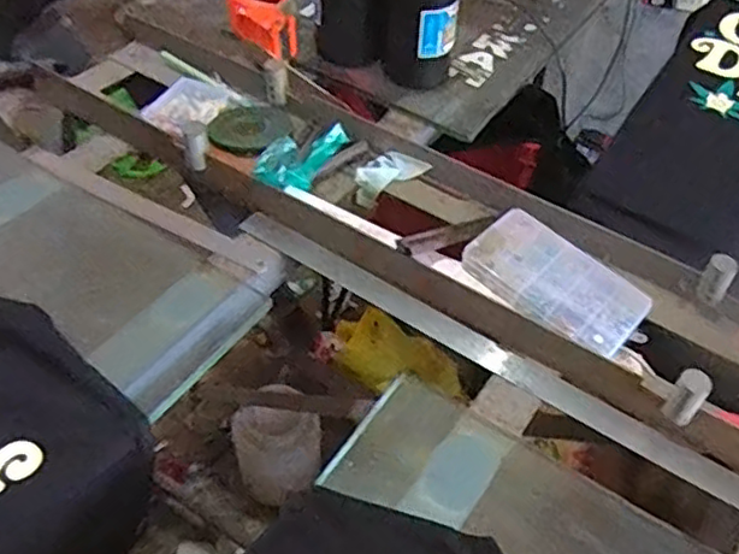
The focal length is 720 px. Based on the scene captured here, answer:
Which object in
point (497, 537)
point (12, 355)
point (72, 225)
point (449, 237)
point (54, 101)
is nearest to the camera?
point (497, 537)

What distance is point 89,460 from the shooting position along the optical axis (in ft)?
2.00

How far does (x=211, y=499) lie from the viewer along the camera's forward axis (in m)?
1.51

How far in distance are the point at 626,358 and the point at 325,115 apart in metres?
0.47

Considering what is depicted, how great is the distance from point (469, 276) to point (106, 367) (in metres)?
0.35

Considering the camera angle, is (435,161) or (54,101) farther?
(54,101)

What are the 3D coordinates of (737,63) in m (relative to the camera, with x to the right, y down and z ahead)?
(0.561, -0.326, 1.046)

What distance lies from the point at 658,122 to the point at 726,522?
0.54 meters

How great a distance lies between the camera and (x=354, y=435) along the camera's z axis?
0.62 meters

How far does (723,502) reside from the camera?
1.932 feet

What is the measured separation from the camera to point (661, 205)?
825 mm

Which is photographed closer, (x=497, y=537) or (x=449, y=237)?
(x=497, y=537)

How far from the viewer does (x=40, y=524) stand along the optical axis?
0.58 meters

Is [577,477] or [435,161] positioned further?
[435,161]

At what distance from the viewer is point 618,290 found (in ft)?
2.30

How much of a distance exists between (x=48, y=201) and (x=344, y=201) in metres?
0.32

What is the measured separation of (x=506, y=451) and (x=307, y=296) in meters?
1.25

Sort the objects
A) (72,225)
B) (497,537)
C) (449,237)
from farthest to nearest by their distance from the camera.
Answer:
1. (72,225)
2. (449,237)
3. (497,537)

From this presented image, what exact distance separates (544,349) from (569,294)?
0.214 feet

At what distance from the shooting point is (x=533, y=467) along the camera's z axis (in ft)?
1.99

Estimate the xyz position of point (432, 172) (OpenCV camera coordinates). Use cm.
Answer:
(7.5, -12.3, 84.4)

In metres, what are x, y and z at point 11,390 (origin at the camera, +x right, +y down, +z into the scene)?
(-0.300, 0.095, 0.641)

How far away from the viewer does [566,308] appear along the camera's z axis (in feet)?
2.24
